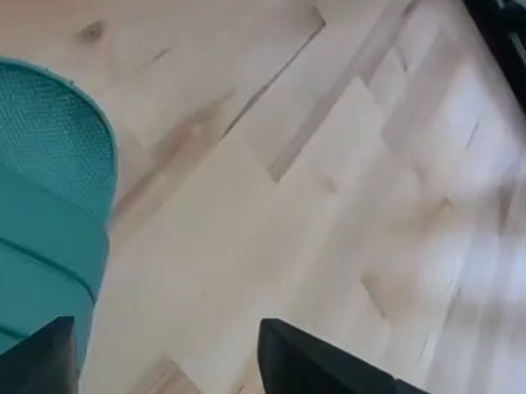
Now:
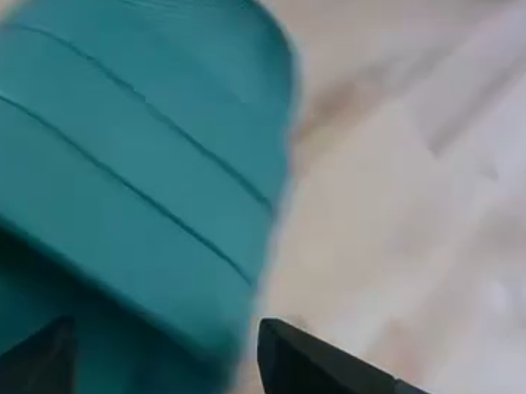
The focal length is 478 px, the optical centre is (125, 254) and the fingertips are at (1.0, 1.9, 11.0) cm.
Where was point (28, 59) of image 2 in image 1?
out of view
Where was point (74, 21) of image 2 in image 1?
out of view
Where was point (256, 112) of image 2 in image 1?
[73, 203]
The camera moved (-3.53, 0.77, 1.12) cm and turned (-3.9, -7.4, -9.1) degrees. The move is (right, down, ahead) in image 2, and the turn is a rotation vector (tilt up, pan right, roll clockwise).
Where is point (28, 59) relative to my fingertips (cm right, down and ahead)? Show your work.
In image 1: out of view, so can't triangulate
Depth ≈ 10.4 cm
Right of the camera = (x − centre x) × depth ÷ focal length = (28 − 125) × 10.4 ÷ 478 = -2.1 cm
Down from the camera = (y − centre y) × depth ÷ focal length = (59 − 254) × 10.4 ÷ 478 = -4.2 cm
Offset = (right, down, depth) − fingertips = (-2.1, -4.2, 10.4) − (1.0, 1.9, 11.0) = (-3.1, -6.1, -0.6) cm
Is that point where the fingertips would close? no
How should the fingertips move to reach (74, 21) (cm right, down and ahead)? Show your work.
In image 1: out of view, so can't triangulate
Depth ≈ 11.3 cm
Right of the camera = (x − centre x) × depth ÷ focal length = (74 − 125) × 11.3 ÷ 478 = -1.2 cm
Down from the camera = (y − centre y) × depth ÷ focal length = (21 − 254) × 11.3 ÷ 478 = -5.5 cm
Offset = (right, down, depth) − fingertips = (-1.2, -5.5, 11.3) − (1.0, 1.9, 11.0) = (-2.2, -7.4, 0.3) cm
Is that point where the fingertips would close? no
